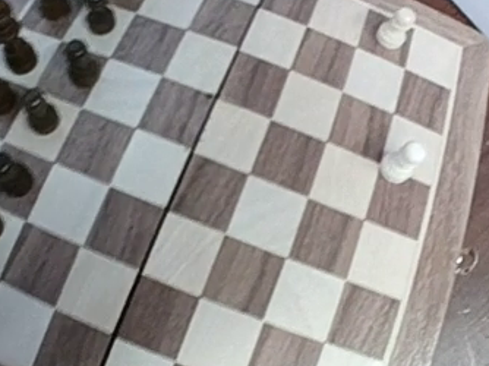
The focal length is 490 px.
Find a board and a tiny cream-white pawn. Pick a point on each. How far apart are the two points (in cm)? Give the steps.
Board: pixel (213, 275), depth ≈ 21.5 cm
Tiny cream-white pawn: pixel (397, 166), depth ≈ 23.1 cm
Difference across the image ≈ 10.1 cm
Depth difference = 23.1 − 21.5 = 1.6 cm
Total distance = √(difference across the image² + depth difference²) = √(10.1² + 1.6²) = 10.2 cm
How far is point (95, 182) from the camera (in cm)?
22.1
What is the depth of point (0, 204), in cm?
21.3
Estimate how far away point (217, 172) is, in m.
0.229
